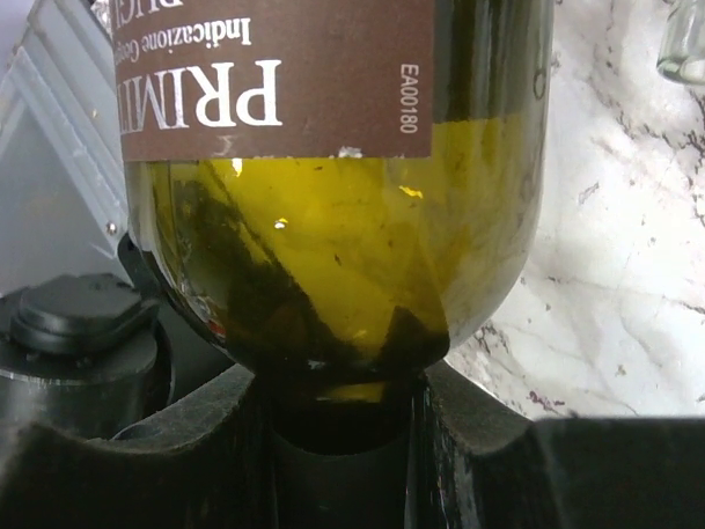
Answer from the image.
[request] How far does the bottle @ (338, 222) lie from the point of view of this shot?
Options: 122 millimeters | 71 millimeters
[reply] 71 millimeters
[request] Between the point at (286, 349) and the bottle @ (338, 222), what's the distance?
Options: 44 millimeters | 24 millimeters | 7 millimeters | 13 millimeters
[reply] 24 millimeters
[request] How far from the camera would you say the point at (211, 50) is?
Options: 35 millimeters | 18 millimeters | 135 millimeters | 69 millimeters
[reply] 69 millimeters
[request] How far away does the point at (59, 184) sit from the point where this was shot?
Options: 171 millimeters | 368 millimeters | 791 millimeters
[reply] 368 millimeters
